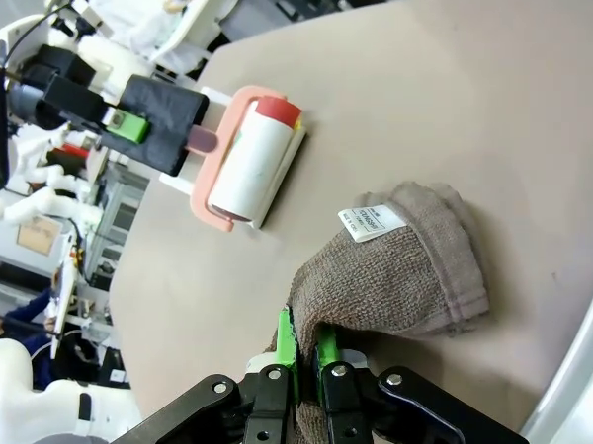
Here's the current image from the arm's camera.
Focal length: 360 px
(1) In three-dimensional space, how far apart are the lint roller at column 248, row 163 and the spot at column 37, row 54, in cm?
Solution: 28.9 cm
(2) In three-dimensional space, how far apart are the cloth at column 400, row 276 and the spot at column 407, row 285, in cm?
Solution: 0.5 cm
(3) In three-dimensional space, how far apart are the spot at column 0, row 292 and the spot at column 186, row 49, in cm?
Solution: 480.8 cm
(4) In three-dimensional space, how far apart are the spot at column 189, row 227 and the spot at column 24, row 290, in cm?
Solution: 558.2 cm
(5) what depth is the cloth at column 400, row 276 at
(in cm)
Solution: 12.5 cm
(6) The spot at column 189, row 227 is how far from the camera, in cm?
Solution: 48.1 cm
(7) Estimate the distance from the camera to the spot at column 0, row 292. (in cm)
Solution: 382.9 cm
